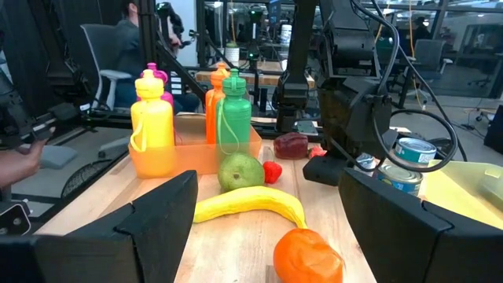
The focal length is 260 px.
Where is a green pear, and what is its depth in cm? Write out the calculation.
Location: (241, 174)
Edges: (218, 174), (262, 166)
Span in the image = √((262 − 218)² + (174 − 166)²) = 45 px
Actual span ≈ 7.5 cm
Depth = focal length × actual span / span in the image = 260 × 7.5 / 45 = 43.3 cm
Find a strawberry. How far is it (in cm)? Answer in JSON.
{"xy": [273, 169], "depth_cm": 48.8}
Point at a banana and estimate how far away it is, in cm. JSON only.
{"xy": [244, 200], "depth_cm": 39.4}
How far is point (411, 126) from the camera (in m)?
3.374
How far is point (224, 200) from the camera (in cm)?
38.6
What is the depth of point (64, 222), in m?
0.365
